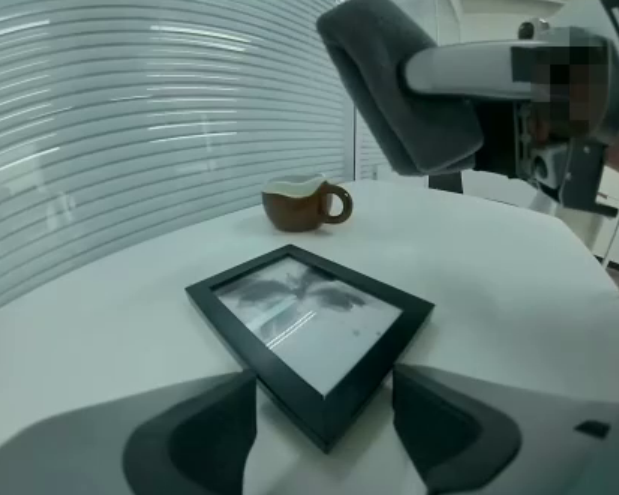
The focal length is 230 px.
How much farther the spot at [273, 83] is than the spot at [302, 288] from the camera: 24.4 centimeters.
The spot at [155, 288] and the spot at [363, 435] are 21.7 centimeters apart.
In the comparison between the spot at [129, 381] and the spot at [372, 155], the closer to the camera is the spot at [129, 381].
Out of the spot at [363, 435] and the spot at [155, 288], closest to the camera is the spot at [363, 435].
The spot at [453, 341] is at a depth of 12.9 centimeters.
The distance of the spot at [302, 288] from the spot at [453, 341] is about 11.7 centimeters.
